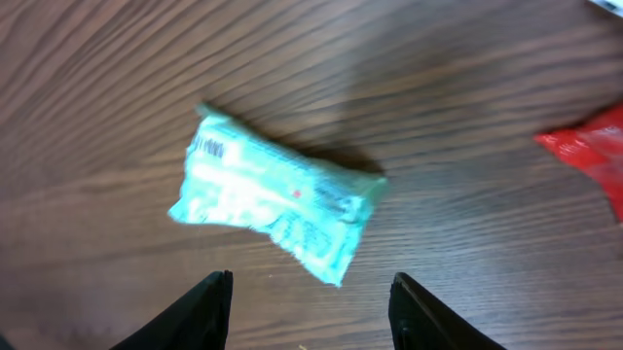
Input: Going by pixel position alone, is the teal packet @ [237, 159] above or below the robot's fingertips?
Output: Above.
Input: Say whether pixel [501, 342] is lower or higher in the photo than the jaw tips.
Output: Lower.
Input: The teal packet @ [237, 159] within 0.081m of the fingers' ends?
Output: No.
